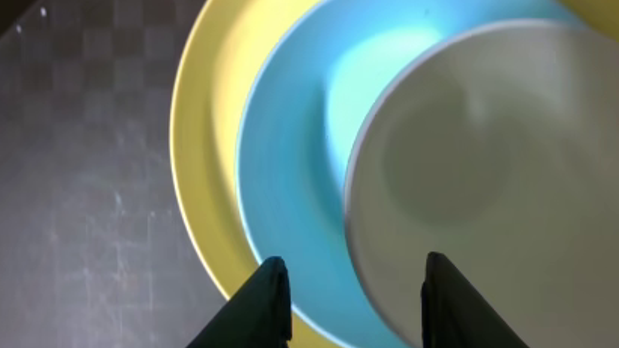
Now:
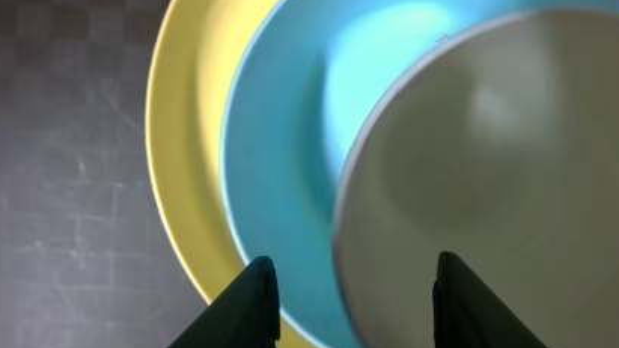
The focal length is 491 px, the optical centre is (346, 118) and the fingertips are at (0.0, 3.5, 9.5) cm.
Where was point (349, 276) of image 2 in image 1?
[367, 273]
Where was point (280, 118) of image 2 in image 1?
[287, 141]
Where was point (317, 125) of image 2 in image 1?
[321, 144]
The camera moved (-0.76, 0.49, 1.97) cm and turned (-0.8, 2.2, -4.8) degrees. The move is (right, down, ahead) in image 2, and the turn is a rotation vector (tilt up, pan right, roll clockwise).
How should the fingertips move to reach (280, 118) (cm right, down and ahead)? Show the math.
In image 1: (287, 141)
Lens distortion: small
Without the rotation = (287, 141) rotated by (0.8, -2.2, 4.8) degrees = (266, 128)
Disparity in x = 266 - 280 = -14 px
Pixels from centre = 266 - 346 = -80 px
Depth = (focal length * move right - pixels from centre * move ahead) / disparity = (491 * (-0.76) - (-80) * 1.97) / (-14) = (-373.16 - (-157.6)) / (-14) = -215.56 / (-14) = 15.4 cm
Right of the camera = (x - centre x) * depth / focal length = (280 - 346) * 15.4 / 491 = -2.1 cm
Down from the camera = (y - centre y) * depth / focal length = (118 - 118) * 15.4 / 491 = 0.0 cm
Offset = (right, down, depth) - fingertips = (-2.1, 0.0, 15.4) - (0.0, 3.5, 9.5) = (-2.1, -3.5, 5.9) cm
Would the fingertips close on that exact spot? no
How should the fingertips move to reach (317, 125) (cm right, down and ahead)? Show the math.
In image 1: (321, 144)
Lens distortion: small
Without the rotation = (321, 144) rotated by (0.8, -2.2, 4.8) degrees = (300, 134)
Disparity in x = 300 - 317 = -17 px
Pixels from centre = 300 - 346 = -46 px
Depth = (focal length * move right - pixels from centre * move ahead) / disparity = (491 * (-0.76) - (-46) * 1.97) / (-17) = (-373.16 - (-90.62)) / (-17) = -282.54 / (-17) = 16.6 cm
Right of the camera = (x - centre x) * depth / focal length = (317 - 346) * 16.6 / 491 = -1.0 cm
Down from the camera = (y - centre y) * depth / focal length = (125 - 118) * 16.6 / 491 = 0.2 cm
Offset = (right, down, depth) - fingertips = (-1.0, 0.2, 16.6) - (0.0, 3.5, 9.5) = (-1.0, -3.3, 7.1) cm
Would the fingertips close on that exact spot? no
